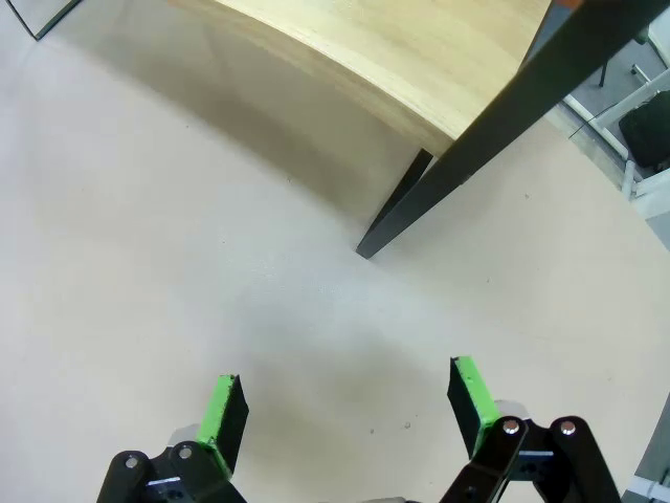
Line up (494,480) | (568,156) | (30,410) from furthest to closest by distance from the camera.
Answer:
1. (568,156)
2. (30,410)
3. (494,480)

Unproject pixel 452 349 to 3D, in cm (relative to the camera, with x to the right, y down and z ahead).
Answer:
(8.5, 6.7, 26.3)

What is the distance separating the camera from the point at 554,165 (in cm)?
30.3

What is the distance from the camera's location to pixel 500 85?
0.382ft

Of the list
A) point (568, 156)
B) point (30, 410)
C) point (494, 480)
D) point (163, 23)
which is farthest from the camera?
point (568, 156)

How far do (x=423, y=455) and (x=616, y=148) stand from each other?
168.3cm

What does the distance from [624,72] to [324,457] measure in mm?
2206

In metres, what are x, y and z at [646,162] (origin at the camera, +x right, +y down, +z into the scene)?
(1.340, -0.409, 1.205)

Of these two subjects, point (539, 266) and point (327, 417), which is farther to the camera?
point (539, 266)

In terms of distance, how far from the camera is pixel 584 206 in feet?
0.990

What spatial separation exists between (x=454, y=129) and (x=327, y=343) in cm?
17.8

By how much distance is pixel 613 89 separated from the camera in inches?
53.32

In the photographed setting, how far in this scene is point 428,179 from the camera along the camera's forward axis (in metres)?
0.131

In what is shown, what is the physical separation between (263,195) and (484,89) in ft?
0.590

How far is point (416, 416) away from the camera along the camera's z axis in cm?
25.2

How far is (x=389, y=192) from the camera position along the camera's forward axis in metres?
0.275

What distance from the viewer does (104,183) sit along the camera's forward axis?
0.247 m

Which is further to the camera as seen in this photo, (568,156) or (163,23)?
(568,156)

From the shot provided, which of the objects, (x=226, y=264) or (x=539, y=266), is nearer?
(x=226, y=264)

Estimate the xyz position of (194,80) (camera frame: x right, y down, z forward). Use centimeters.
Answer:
(-11.5, -14.4, 27.0)

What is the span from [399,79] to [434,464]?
258 mm

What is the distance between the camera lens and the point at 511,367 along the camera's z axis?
267 millimetres
